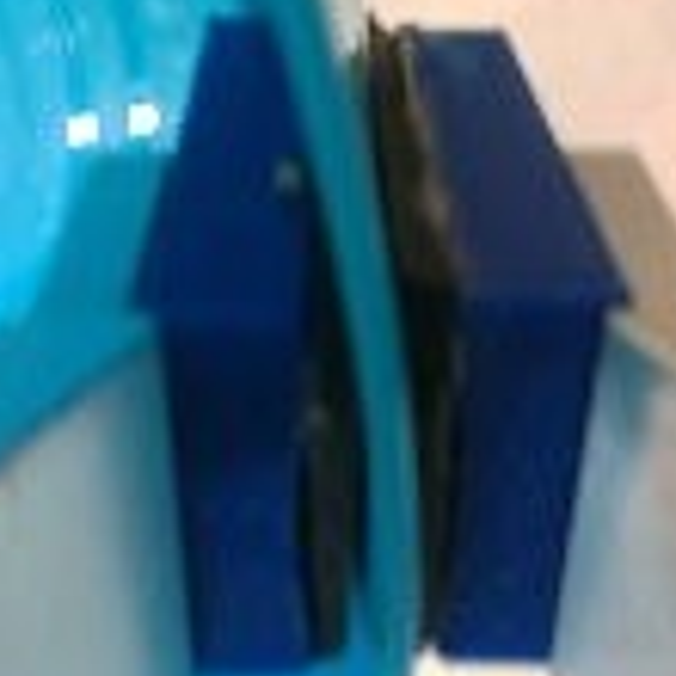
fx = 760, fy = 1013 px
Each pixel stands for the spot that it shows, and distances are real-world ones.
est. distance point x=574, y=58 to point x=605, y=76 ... 0.6 cm
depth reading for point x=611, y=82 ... 13.5 cm
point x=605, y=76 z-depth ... 13.4 cm
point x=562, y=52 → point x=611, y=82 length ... 1.0 cm
